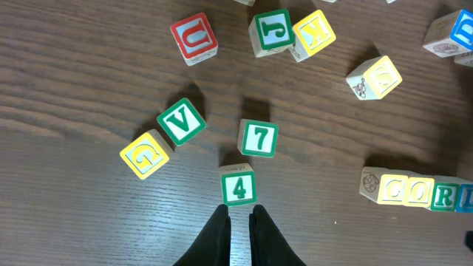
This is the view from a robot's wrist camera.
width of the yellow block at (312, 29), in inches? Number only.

1.1

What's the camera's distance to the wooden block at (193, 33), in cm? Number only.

19.3

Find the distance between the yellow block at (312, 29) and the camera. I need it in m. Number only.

0.206

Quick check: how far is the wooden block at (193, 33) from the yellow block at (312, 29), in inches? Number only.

4.0

